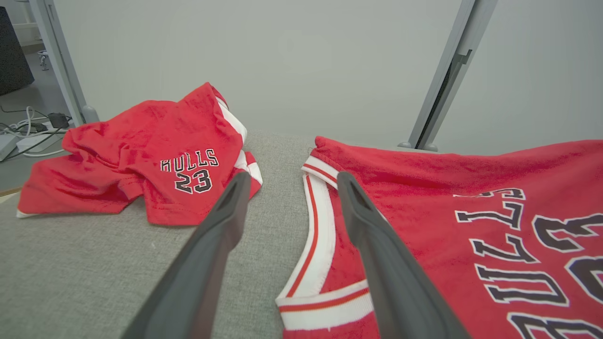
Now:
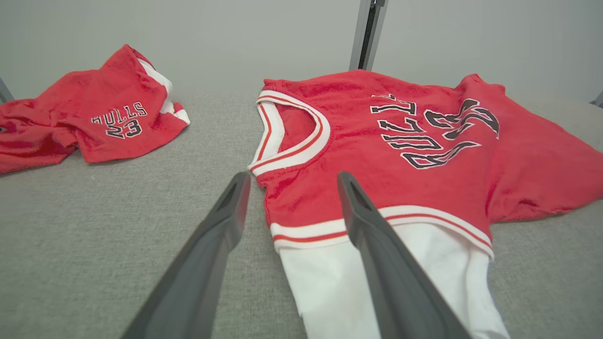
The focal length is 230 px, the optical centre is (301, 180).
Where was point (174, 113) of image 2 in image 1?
[247, 167]
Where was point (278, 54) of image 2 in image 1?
[343, 98]
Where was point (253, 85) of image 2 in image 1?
[311, 124]
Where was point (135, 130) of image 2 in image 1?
[205, 184]
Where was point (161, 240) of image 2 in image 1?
out of view
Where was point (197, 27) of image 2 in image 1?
[269, 63]
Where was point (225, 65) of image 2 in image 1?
[288, 102]
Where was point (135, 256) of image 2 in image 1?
out of view
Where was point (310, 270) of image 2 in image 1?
out of view
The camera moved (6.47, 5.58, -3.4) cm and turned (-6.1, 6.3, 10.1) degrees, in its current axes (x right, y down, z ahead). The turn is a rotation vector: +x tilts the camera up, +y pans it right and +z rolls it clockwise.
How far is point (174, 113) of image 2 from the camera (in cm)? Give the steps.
Match in image 1: (247, 167)
Lens distortion: small
Corrected for the turn = (247, 167) rotated by (6.1, -6.3, -10.1) degrees = (215, 154)
Shift in x = 215 - 174 = 41 px
Pixels from centre = 215 - 301 = -86 px
Depth = (focal length * move right - pixels from centre * move ahead) / shift = (230 * 6.47 - (-86) * (-3.4)) / 41 = (1488.1 - 292.4) / 41 = 1195.7 / 41 = 29.2 cm
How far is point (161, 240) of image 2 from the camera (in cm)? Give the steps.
Match in image 1: out of view, so can't triangulate
Depth by eye ≈ 15.9 cm
